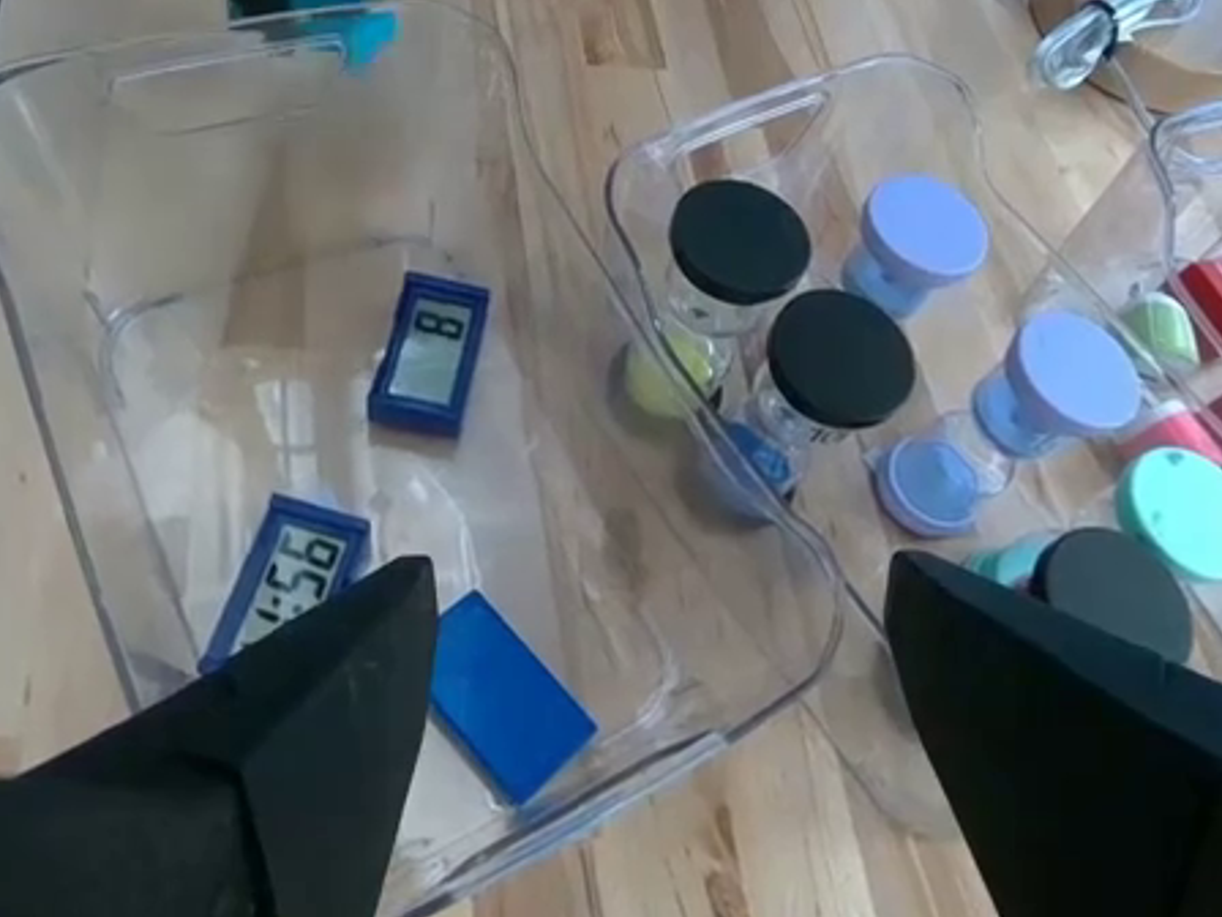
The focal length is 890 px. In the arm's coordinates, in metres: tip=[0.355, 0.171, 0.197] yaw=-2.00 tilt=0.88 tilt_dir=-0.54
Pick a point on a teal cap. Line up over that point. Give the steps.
Teal cap: pixel (1187, 514)
Spot straight below the gripper: (548, 792)
Error right in the image: about 0.187 m
Error up in the image: about 0.074 m
Image right, in the arm's axes = (cos(yaw), sin(yaw)) = (cos(-2.00), sin(-2.00)) = (-0.416, -0.909)
Image up, in the arm's axes = (-sin(yaw), cos(yaw)) = (0.909, -0.416)
Move = error right * image right + error up * image up = 0.187 * (-0.416, -0.909) + 0.074 * (0.909, -0.416) = (-0.011, -0.201) m
New position = tip + move = (0.355, 0.171) + (-0.011, -0.201) = (0.344, -0.030) m
Distance to move = sqrt((-0.011)^2 + (-0.201)^2) = 0.201 m
Lined up to begin with (within 0.02 m)? 0.201 >= 0.02, so no
